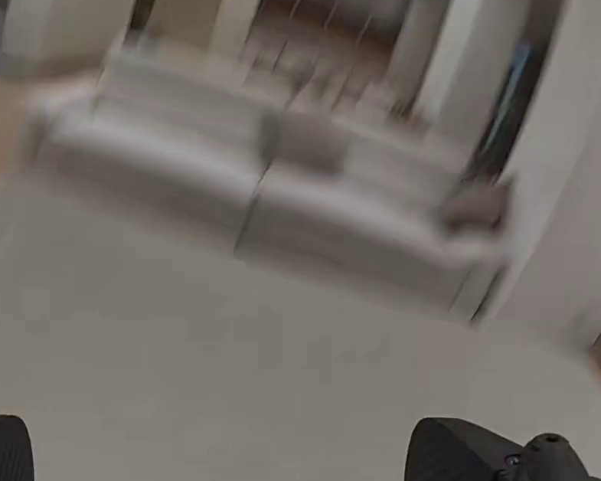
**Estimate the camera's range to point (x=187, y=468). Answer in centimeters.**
The depth of point (x=187, y=468) is 57.0 cm.

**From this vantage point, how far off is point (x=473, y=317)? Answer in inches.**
Relative to the camera, point (x=473, y=317) sits at a depth of 88.6 in.

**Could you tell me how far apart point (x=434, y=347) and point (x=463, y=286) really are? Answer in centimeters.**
Point (x=434, y=347) and point (x=463, y=286) sit about 103.8 cm from each other.

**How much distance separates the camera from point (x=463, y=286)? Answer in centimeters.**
From where the picture was taken, point (x=463, y=286) is about 218.9 cm away.

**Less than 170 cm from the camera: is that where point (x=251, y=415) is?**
Yes

